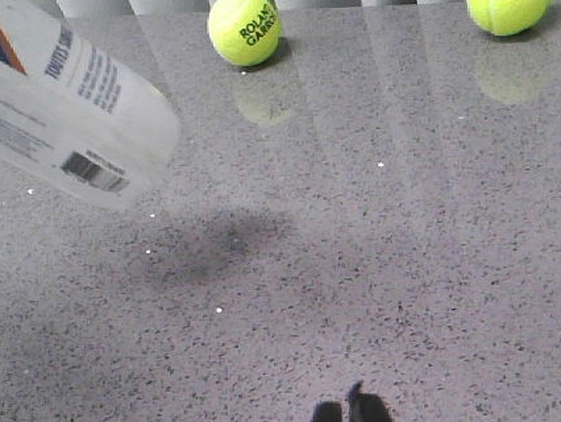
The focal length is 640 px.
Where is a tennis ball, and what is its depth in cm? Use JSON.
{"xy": [244, 24], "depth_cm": 58.4}
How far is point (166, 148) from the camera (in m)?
0.341
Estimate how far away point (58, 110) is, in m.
0.309
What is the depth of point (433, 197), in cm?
40.0
